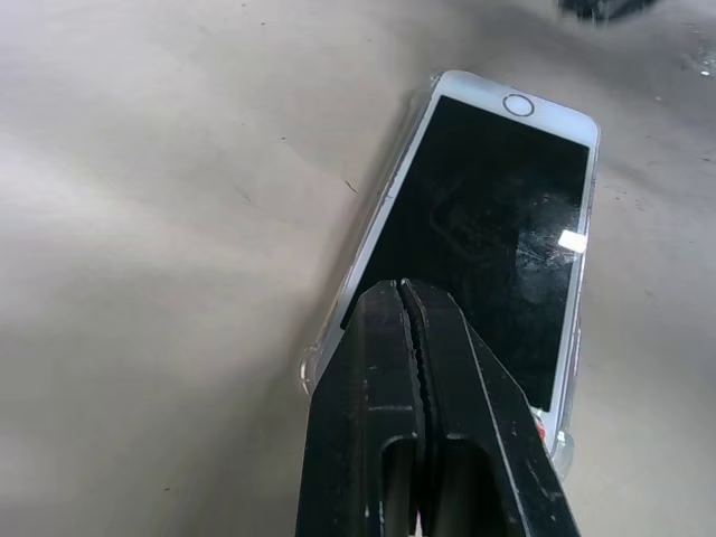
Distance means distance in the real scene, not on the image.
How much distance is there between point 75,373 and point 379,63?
0.135m

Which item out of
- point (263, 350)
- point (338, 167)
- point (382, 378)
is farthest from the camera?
point (338, 167)

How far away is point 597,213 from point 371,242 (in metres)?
0.079

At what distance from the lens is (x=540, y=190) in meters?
0.136

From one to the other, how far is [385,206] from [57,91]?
10.3cm

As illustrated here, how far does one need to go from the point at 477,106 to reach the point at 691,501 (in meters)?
0.125

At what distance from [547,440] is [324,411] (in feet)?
0.213

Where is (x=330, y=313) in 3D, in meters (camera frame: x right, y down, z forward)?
(-0.007, 0.011, 0.110)

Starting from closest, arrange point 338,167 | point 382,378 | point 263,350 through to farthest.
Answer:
point 382,378 → point 263,350 → point 338,167

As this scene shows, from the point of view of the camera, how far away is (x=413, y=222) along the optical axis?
12.3cm

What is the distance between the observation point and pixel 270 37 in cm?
15.4

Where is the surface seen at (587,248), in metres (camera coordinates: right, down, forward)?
(0.070, -0.007, 0.134)

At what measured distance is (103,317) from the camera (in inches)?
4.00

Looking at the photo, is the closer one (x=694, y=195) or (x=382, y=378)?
(x=382, y=378)

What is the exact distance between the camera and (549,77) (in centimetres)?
17.4

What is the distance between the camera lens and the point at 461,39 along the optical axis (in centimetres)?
17.3

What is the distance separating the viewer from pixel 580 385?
0.110 metres

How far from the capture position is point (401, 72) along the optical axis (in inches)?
6.22

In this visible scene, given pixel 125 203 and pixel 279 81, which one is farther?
pixel 279 81

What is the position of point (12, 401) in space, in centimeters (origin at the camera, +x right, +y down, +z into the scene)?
(-7.2, 2.7, 9.1)

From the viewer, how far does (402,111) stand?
0.148 metres

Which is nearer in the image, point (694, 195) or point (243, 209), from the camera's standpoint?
point (243, 209)

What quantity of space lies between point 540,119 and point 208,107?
11.0 centimetres
